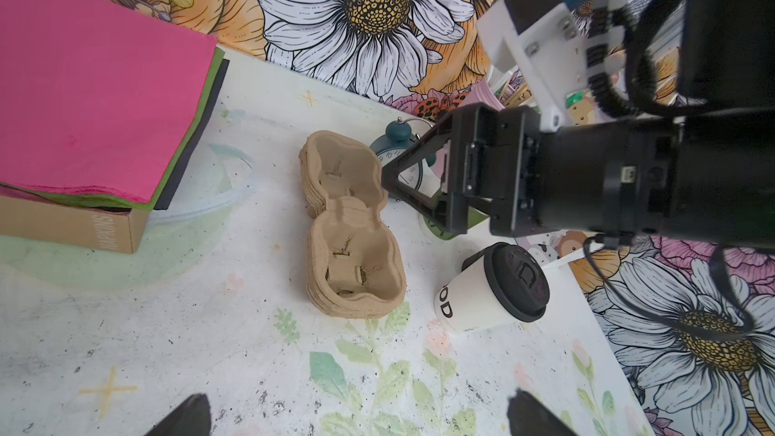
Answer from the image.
The takeout coffee located at (493,286), length end to end in cm? Reply in plain English. Answer: 13.0 centimeters.
Could you estimate how far the takeout coffee located at (493,286) is from the camera in cm? Reply in plain English. Answer: 33.2 centimeters or so.
